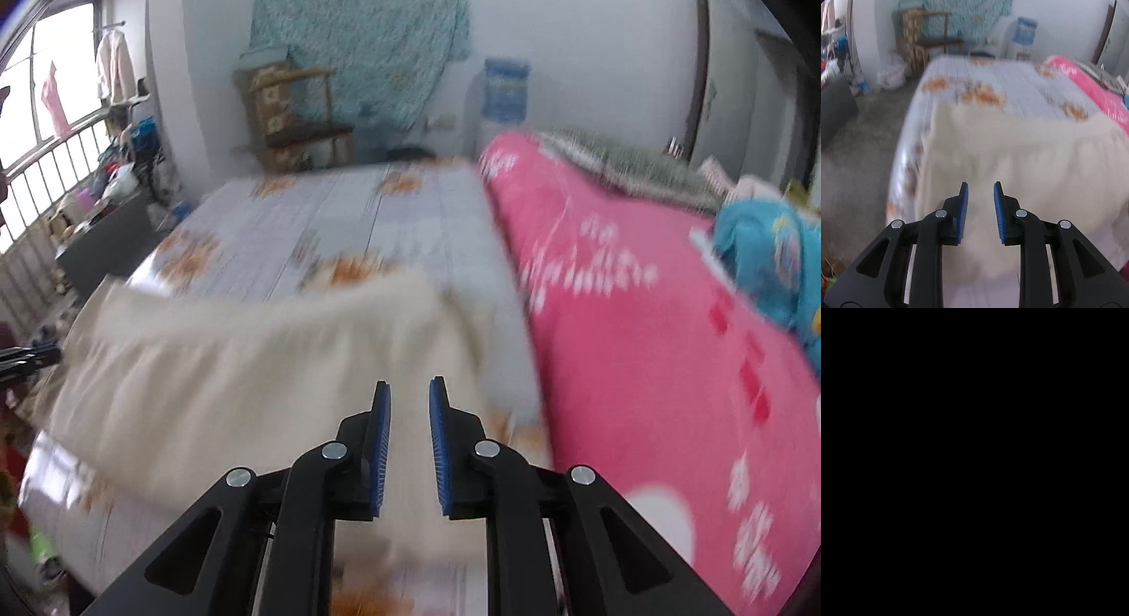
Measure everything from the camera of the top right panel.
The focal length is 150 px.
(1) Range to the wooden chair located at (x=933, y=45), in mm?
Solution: 879mm
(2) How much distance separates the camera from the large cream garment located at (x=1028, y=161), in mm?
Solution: 176mm
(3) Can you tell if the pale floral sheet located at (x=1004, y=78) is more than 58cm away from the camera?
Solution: nope
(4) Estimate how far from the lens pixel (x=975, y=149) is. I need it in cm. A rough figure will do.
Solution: 18cm
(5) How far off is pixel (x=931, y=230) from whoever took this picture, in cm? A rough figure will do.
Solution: 6cm
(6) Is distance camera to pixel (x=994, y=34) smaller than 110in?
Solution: yep
